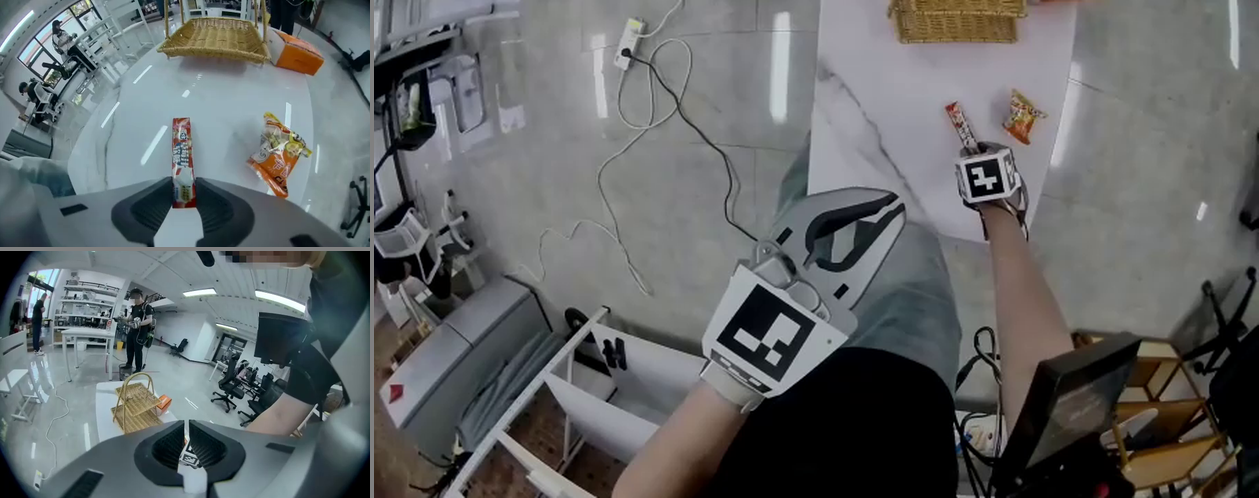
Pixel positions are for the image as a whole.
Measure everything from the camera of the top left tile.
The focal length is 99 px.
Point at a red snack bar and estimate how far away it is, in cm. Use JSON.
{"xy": [182, 148], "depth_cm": 11.6}
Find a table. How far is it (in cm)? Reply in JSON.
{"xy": [224, 95], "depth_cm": 16.7}
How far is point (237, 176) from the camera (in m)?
0.118
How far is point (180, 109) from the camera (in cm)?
17.4
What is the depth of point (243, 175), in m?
0.117
